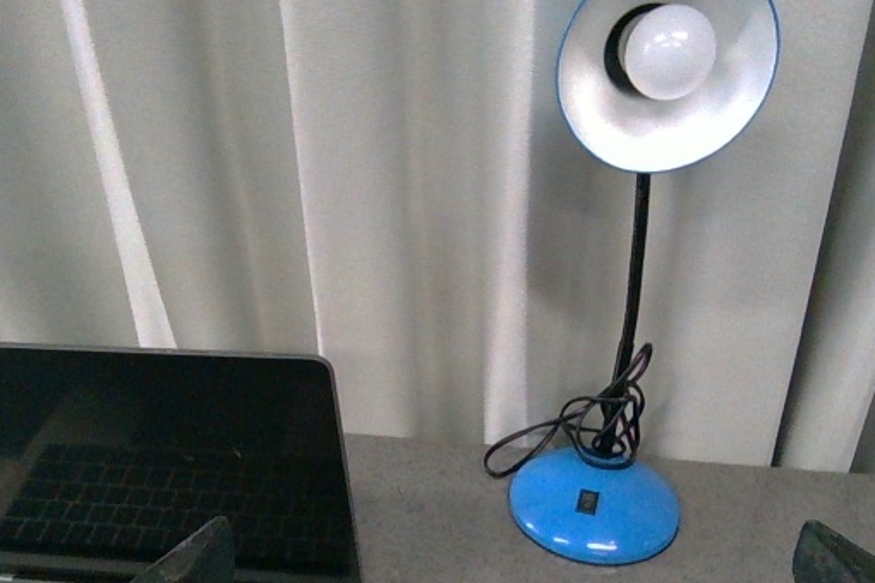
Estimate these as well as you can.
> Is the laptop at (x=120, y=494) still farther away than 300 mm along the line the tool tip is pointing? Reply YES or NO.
NO
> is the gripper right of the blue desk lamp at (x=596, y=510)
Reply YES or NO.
NO
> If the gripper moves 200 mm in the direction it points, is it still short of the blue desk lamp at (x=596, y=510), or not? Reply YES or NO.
YES
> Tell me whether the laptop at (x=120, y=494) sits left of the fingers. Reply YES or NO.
YES
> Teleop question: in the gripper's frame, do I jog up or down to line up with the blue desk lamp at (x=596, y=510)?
down
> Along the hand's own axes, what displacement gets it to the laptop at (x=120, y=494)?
208 mm left, 198 mm down, 251 mm forward
